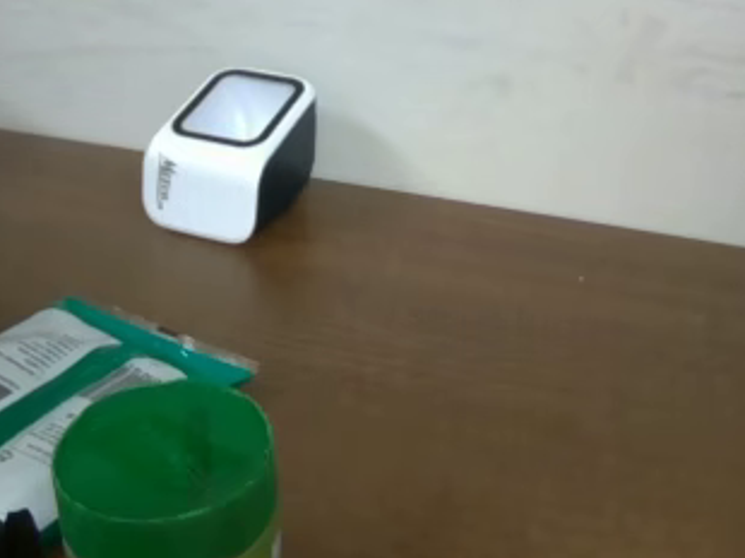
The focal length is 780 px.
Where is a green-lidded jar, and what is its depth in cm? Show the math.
Pixel: (164, 455)
Edges: (68, 552), (278, 526)
Apparent size = √((278 - 68)² + (552 - 526)²) = 212 px
Physical size ≈ 6.1 cm
Depth = focal length × physical size / apparent size = 780 × 6.1 / 212 = 22.4 cm
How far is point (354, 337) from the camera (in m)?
0.45
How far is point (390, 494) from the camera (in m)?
0.34
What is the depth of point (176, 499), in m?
0.22
